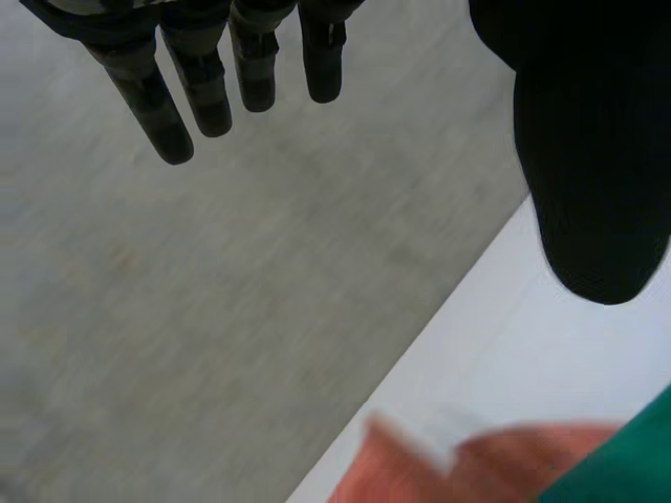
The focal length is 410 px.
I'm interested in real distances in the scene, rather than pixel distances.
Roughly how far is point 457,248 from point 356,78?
324 millimetres

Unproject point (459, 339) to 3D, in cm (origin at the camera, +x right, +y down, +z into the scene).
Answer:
(16.8, 11.5, 56.0)

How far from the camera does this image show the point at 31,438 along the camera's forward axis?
1.742ft

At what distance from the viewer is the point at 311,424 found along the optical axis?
2.036 feet

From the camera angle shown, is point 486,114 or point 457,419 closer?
point 457,419

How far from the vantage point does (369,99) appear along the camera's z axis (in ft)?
2.168

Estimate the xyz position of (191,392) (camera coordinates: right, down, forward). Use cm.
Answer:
(-20.6, 19.5, 58.0)

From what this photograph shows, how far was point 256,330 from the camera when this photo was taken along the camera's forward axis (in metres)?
0.605

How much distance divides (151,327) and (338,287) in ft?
0.896

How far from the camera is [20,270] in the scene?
0.534 meters

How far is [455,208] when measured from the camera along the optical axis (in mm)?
692

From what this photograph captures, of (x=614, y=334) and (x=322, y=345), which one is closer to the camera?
(x=614, y=334)

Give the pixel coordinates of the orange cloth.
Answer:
(473, 465)

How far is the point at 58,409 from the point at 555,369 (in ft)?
1.976

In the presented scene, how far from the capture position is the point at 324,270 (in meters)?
0.634

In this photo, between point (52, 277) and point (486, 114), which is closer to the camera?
point (52, 277)

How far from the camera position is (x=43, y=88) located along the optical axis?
54.7 cm

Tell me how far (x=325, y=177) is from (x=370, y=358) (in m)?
0.292
